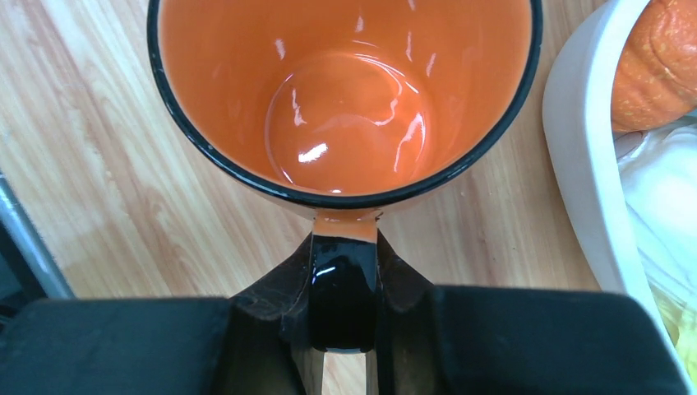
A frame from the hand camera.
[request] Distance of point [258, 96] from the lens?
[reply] 148 millimetres.
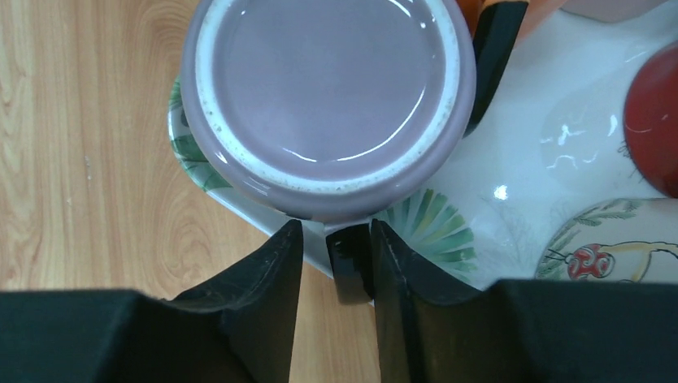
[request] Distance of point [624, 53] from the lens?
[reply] 182 millimetres.
